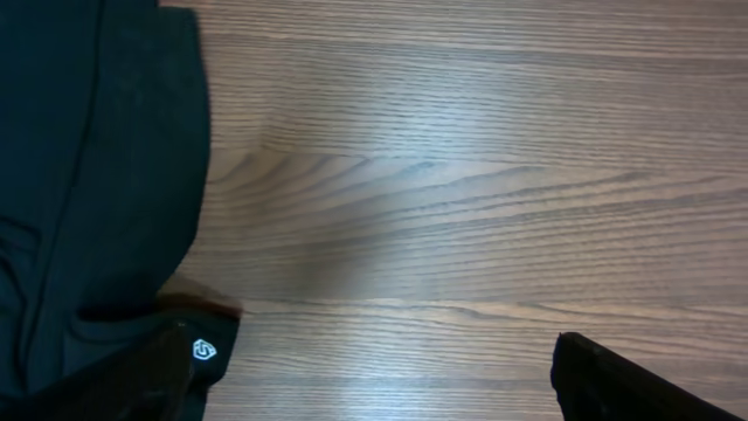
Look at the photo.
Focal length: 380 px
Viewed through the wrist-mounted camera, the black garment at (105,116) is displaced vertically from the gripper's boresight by 1 centimetre up.
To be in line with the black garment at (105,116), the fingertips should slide 20 centimetres left.
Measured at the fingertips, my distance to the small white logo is 27 centimetres.
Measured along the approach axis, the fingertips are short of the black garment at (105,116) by 22 centimetres.
